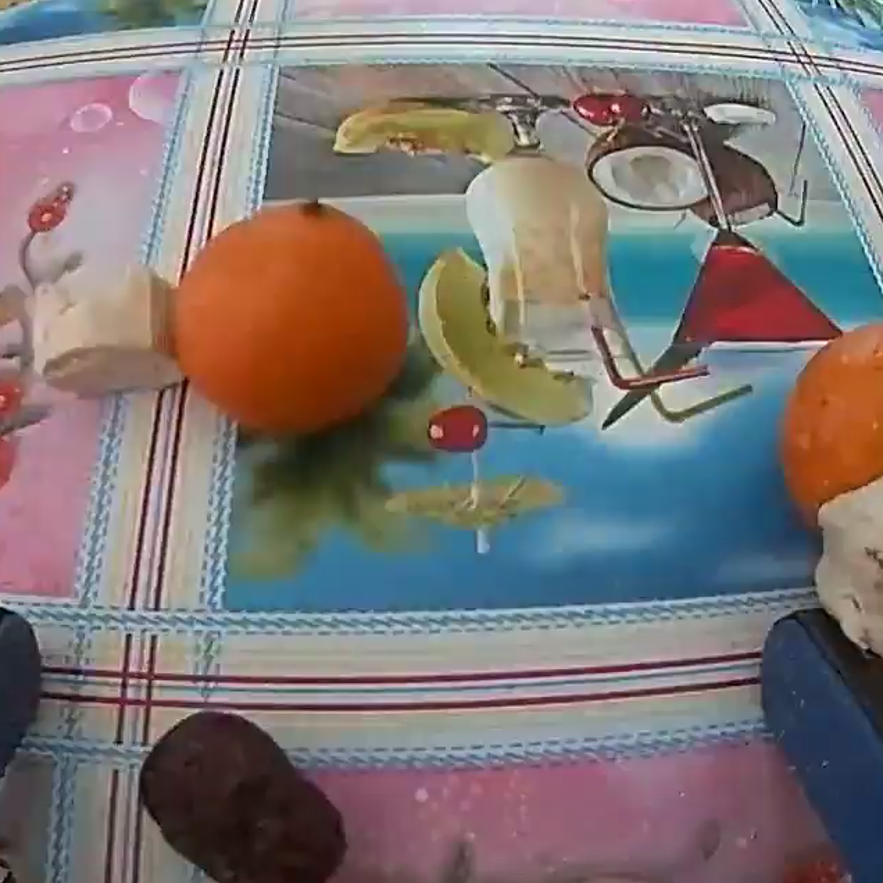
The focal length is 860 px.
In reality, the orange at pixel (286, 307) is 3.2 centimetres wide.
